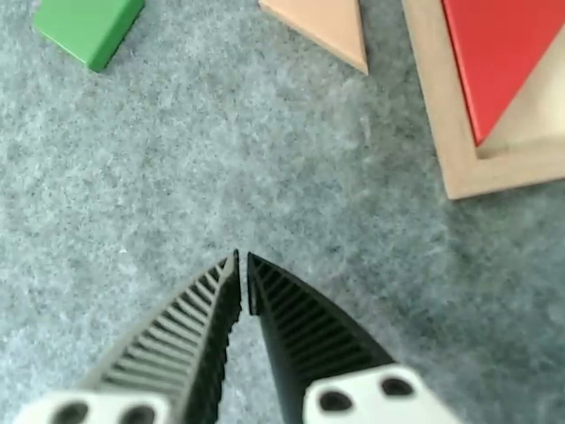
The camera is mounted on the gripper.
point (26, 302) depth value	165mm
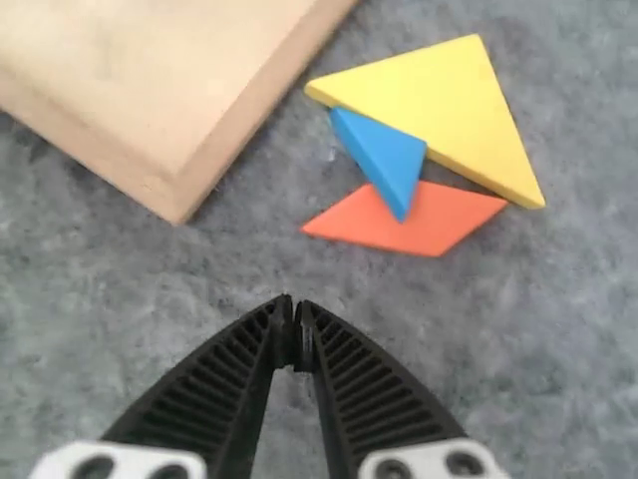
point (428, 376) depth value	156mm
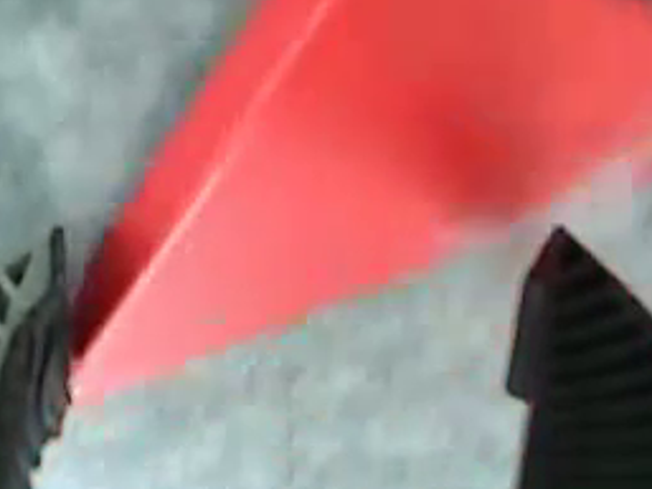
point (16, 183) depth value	118mm
